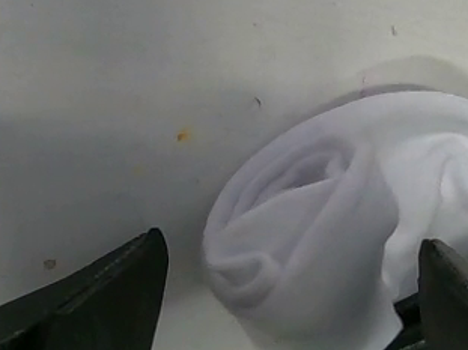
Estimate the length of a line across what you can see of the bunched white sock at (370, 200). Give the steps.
True span ≈ 10.0 cm
Opposite edges: (255, 344), (454, 97)
Span in pixels = sqrt((454 - 255)^2 + (344 - 97)^2) = 317 px
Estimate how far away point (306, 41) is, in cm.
15.8
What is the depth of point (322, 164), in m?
0.17
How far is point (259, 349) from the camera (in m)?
0.18
